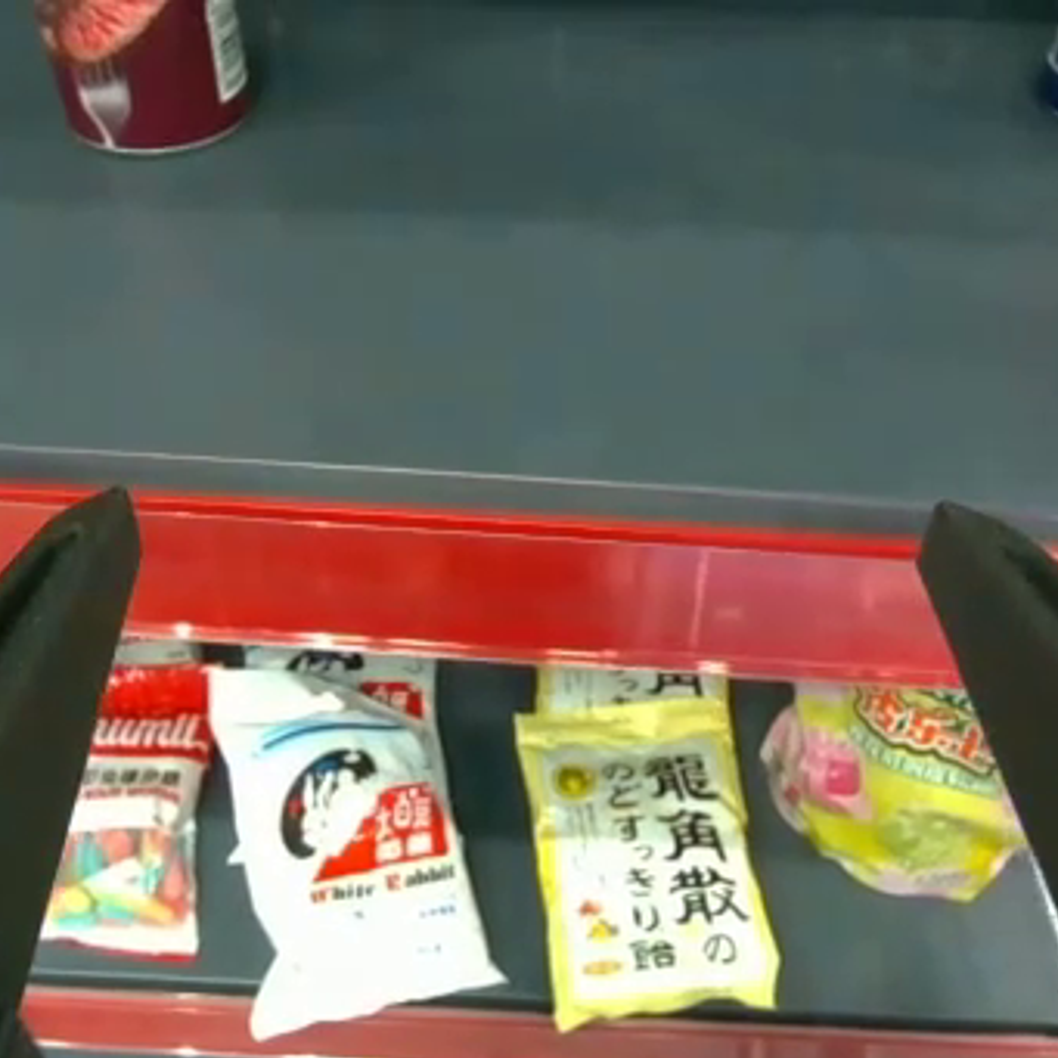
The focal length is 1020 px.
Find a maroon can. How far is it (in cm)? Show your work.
Position in the image: (147, 60)
Endpoints: (54, 77), (246, 77)
Span in the image = 246 - 54 = 192 px
Real span ≈ 5.7 cm
Distance = focal length * real span / span in the image = 1020 * 5.7 / 192 = 30.3 cm
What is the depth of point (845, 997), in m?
0.504
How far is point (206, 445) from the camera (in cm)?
22.7
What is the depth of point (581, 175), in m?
0.300
